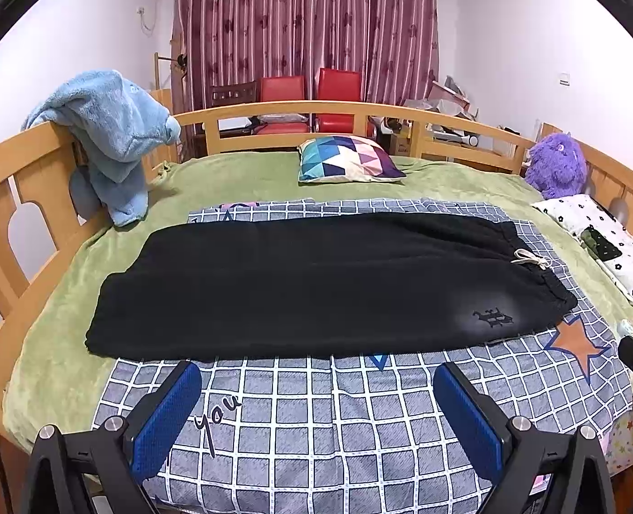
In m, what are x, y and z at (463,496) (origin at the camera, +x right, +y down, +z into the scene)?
(0.171, 0.268, 0.197)

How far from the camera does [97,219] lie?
2.166ft

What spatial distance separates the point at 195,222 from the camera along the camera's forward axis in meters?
0.665

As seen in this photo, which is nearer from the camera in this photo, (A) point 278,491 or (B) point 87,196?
(A) point 278,491

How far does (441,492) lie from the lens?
0.203 meters

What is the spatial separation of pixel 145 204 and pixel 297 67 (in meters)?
1.986

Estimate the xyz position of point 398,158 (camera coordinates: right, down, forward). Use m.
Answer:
(0.365, -0.450, 1.173)

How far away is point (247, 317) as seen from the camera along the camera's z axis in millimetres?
401

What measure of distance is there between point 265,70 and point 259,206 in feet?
6.611

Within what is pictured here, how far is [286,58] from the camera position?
1964mm

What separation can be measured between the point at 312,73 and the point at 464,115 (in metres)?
1.287

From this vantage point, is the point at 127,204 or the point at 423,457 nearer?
the point at 423,457

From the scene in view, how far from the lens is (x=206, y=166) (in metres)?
1.061

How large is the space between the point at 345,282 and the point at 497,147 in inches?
68.26

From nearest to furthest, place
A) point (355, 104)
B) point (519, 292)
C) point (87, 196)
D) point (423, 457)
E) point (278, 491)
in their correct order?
point (278, 491) < point (423, 457) < point (519, 292) < point (87, 196) < point (355, 104)

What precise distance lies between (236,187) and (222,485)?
2.789 ft

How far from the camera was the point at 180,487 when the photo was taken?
0.199 meters

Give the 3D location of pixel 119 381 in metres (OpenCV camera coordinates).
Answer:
(-0.283, 0.170, 0.297)

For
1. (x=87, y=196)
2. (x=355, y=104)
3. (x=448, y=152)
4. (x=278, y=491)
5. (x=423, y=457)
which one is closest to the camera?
(x=278, y=491)

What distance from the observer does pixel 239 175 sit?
97.1 cm

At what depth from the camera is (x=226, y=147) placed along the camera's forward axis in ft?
3.823

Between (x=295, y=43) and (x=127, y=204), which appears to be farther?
(x=295, y=43)

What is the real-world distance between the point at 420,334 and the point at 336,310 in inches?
5.16
